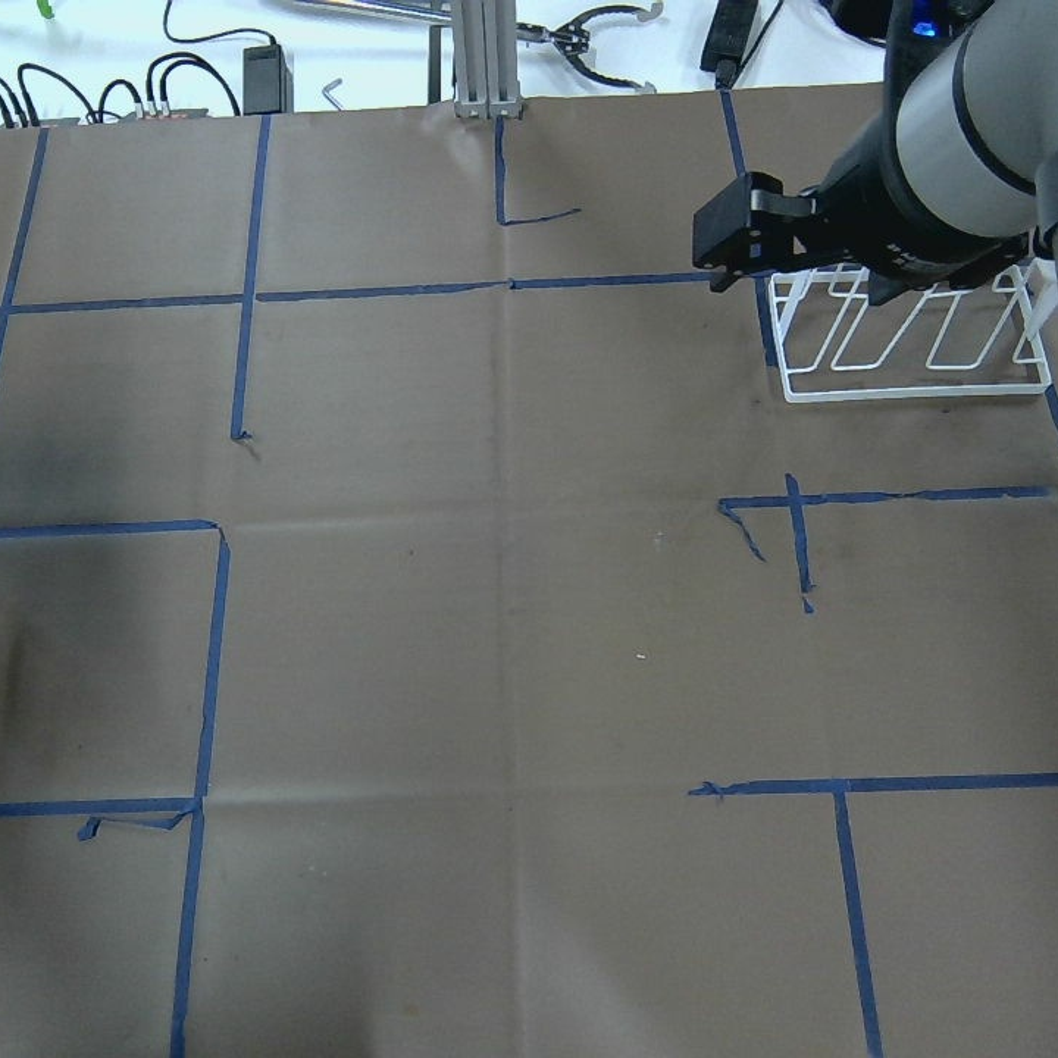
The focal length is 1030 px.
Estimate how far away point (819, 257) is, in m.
0.486
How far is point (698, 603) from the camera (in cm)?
84.1
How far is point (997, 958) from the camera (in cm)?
72.3
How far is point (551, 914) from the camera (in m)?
0.747
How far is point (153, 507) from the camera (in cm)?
90.7
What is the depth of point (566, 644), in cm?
83.3
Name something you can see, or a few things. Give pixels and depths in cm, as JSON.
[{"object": "black power adapter", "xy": [269, 87], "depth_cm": 119.5}, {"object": "aluminium frame post", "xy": [485, 31], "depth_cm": 97.0}]
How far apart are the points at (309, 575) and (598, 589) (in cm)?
24.5
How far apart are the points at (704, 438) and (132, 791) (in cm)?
55.7
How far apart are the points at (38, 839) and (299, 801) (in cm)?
20.3
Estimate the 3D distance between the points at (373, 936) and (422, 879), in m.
0.053
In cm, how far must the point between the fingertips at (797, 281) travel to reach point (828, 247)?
8.9
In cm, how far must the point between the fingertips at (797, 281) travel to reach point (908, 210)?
16.2
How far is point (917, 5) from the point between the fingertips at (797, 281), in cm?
17.4
